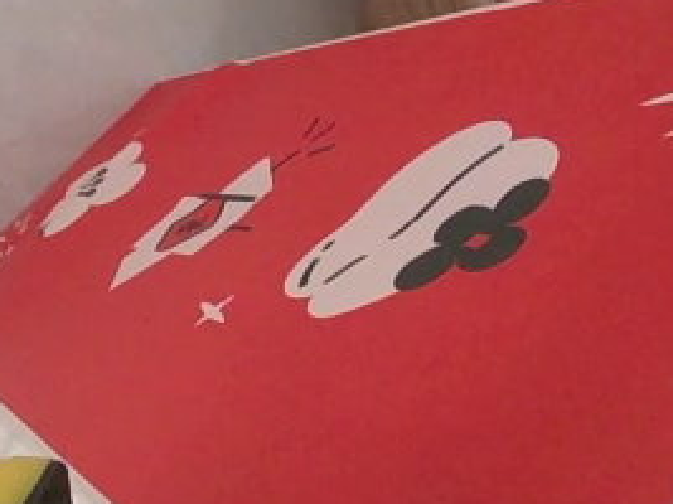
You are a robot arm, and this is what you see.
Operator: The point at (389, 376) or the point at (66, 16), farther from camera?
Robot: The point at (66, 16).
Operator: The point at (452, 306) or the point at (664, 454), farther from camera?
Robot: The point at (452, 306).
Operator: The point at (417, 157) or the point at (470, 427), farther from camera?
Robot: The point at (417, 157).
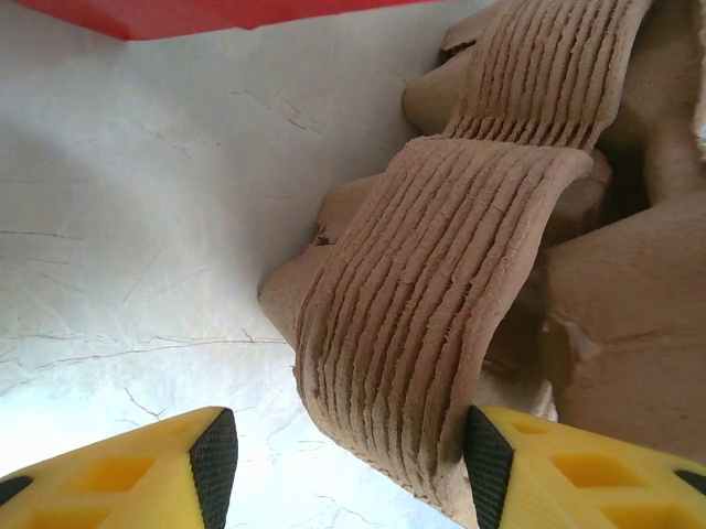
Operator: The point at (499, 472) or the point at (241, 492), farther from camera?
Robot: The point at (241, 492).
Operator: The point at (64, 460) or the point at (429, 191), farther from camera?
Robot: The point at (429, 191).
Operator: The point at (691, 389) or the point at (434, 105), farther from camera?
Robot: The point at (434, 105).
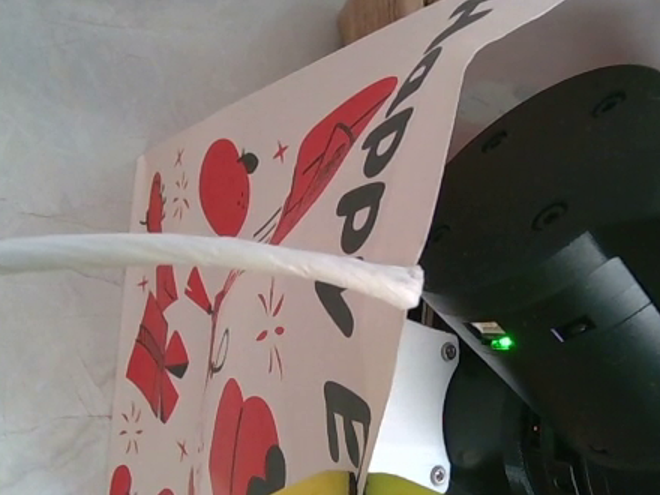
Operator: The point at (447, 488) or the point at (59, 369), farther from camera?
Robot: The point at (59, 369).
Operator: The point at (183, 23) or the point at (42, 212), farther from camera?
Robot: The point at (183, 23).
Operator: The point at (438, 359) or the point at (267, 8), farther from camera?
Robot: The point at (267, 8).
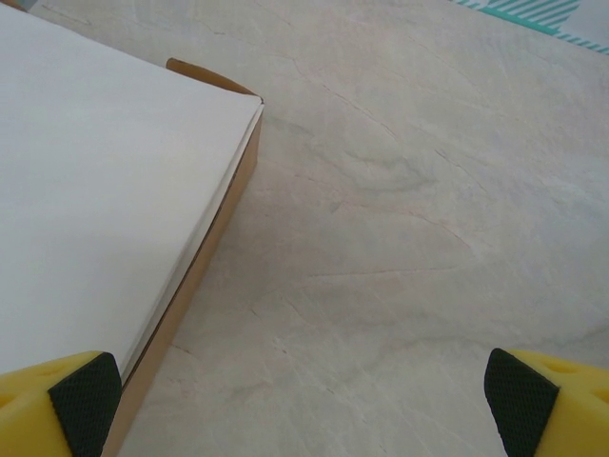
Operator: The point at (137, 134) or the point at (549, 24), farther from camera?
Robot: The point at (549, 24).
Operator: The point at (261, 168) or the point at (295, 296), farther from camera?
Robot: The point at (261, 168).
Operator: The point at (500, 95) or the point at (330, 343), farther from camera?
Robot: The point at (500, 95).
